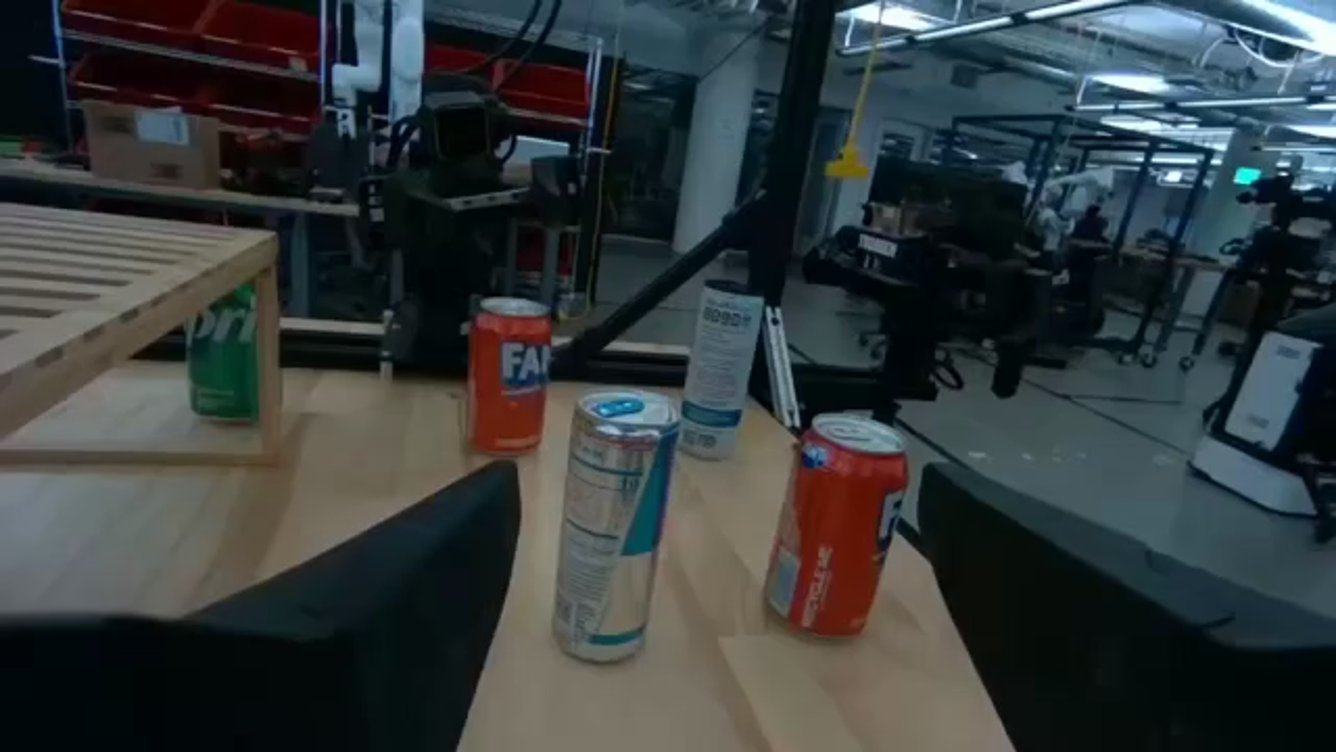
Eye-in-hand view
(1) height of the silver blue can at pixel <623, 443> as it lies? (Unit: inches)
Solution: 5.4
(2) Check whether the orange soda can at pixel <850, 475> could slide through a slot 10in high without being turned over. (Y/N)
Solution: Y
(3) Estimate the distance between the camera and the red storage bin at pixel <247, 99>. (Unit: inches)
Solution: 134.6
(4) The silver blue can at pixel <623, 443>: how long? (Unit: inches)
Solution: 5.6
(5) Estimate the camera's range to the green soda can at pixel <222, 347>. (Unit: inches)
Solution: 20.6
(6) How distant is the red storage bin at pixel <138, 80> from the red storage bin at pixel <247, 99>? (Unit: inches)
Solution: 19.4
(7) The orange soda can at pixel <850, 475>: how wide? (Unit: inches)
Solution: 2.5
